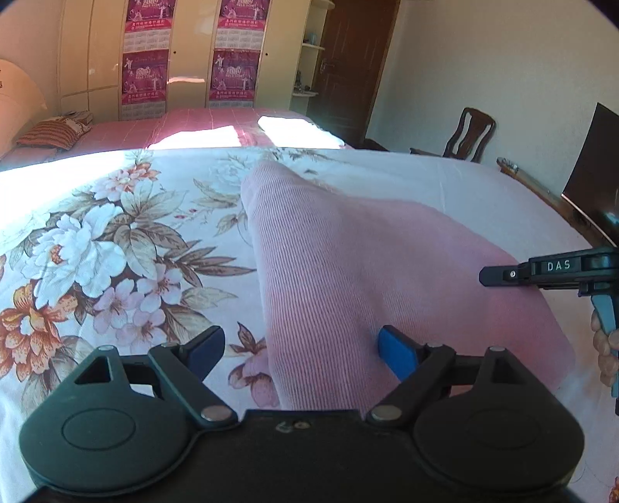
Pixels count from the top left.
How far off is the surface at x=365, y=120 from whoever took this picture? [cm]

The depth is 305 cm.

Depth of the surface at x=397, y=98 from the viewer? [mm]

2673 mm.

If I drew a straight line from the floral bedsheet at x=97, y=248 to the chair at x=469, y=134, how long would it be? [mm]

approx 2563 mm

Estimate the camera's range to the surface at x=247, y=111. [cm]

Roughly 165 cm.

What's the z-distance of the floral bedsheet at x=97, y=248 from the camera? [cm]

Roughly 21 cm.

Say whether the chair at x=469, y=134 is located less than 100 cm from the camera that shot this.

No

